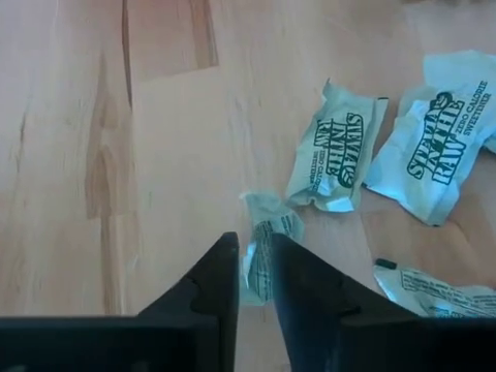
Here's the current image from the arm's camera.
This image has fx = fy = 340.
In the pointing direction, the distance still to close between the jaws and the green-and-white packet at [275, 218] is 2 centimeters.
